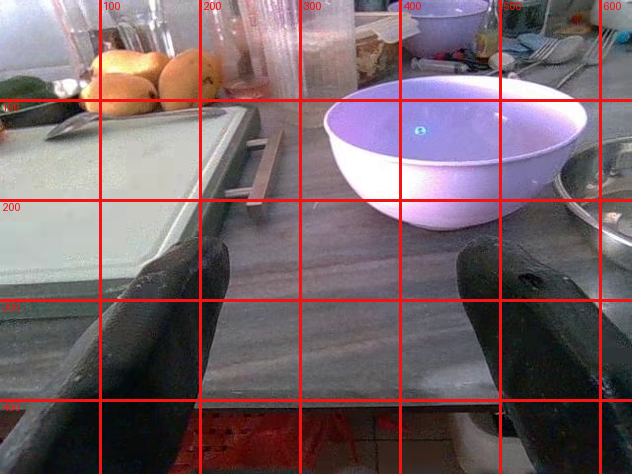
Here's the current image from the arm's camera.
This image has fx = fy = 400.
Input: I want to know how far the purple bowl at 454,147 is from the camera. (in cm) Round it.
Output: 26 centimetres
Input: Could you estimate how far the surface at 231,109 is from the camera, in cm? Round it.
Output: 41 centimetres
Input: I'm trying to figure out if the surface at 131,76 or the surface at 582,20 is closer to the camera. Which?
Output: The surface at 131,76
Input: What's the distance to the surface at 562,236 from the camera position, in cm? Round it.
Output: 21 centimetres
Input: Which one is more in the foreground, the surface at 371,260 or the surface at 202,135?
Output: The surface at 371,260
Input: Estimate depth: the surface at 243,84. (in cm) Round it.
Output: 49 centimetres
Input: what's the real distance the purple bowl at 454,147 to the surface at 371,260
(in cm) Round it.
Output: 10 centimetres
